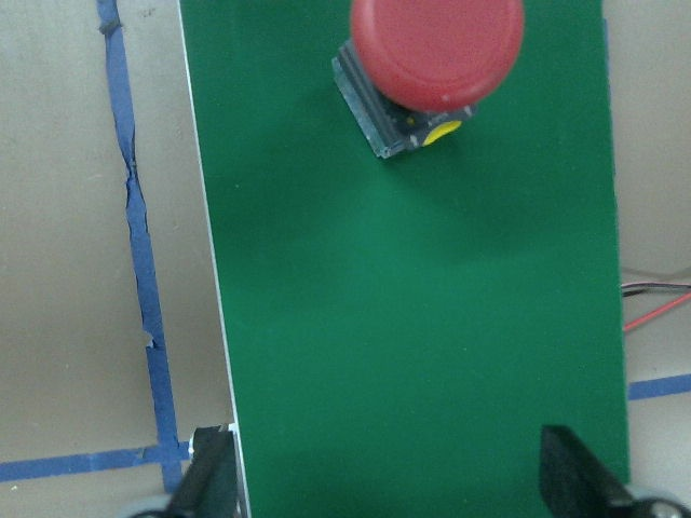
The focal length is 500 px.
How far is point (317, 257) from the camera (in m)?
0.181
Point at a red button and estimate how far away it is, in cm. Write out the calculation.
Location: (435, 54)
Edge pixels: (358, 55), (516, 55)
Span in pixels = 516 - 358 = 158 px
True span: about 3.6 cm
Distance from the camera = focal length * true span / span in pixels = 500 * 3.6 / 158 = 11.4 cm
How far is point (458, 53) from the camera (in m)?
0.112
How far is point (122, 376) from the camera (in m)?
0.254
